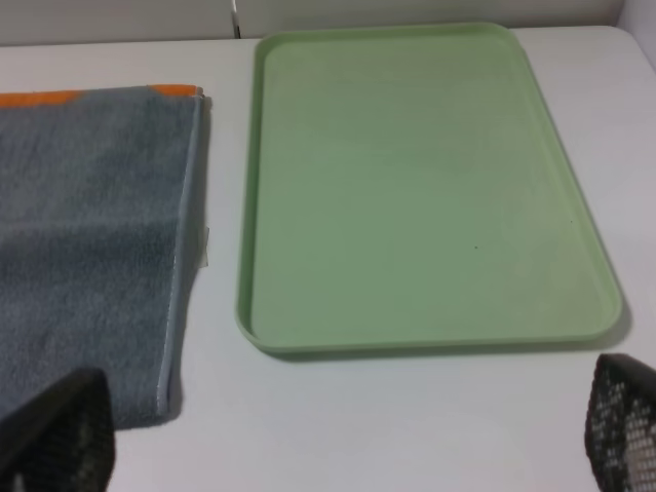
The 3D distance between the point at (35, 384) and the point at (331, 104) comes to 13 inches.
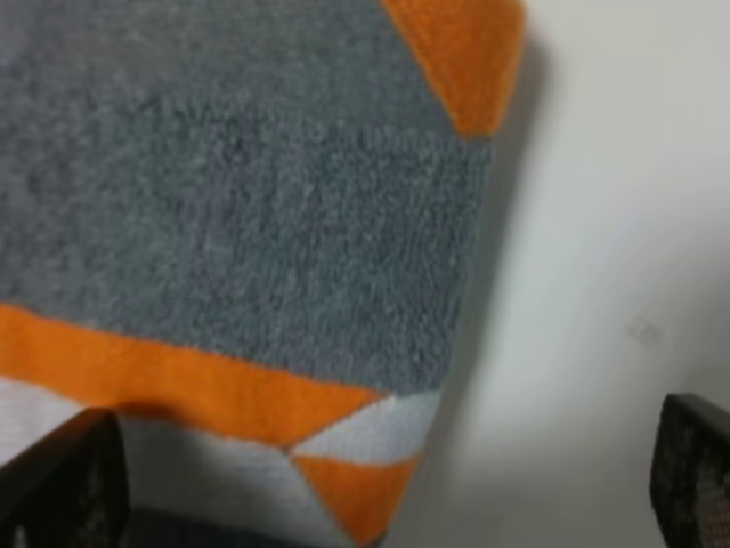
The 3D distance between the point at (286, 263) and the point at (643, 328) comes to 3 inches.
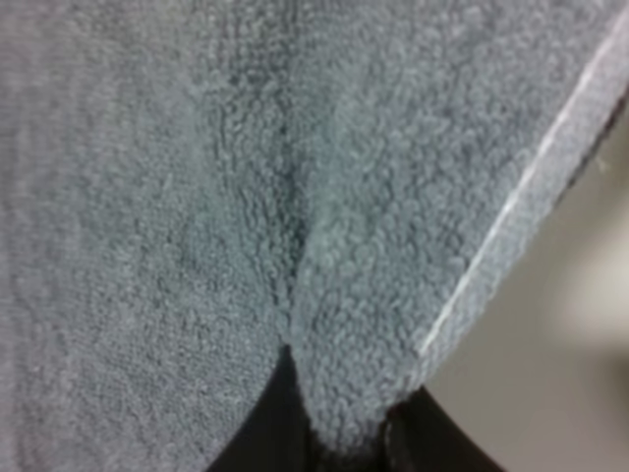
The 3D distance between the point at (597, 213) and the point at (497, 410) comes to 2 inches.
